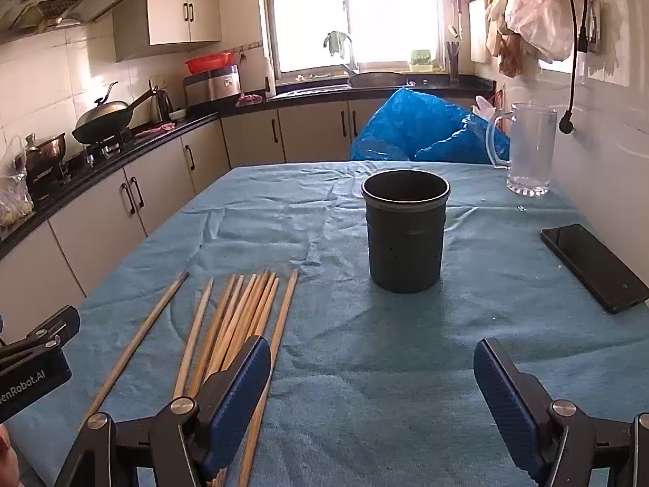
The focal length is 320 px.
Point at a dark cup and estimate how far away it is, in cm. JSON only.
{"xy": [405, 230], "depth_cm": 27.9}
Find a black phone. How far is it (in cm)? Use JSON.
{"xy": [592, 266], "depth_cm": 31.7}
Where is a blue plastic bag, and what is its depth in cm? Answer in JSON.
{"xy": [419, 127], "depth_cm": 86.5}
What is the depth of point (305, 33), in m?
1.803
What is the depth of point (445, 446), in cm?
18.5
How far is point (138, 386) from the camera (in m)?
0.219
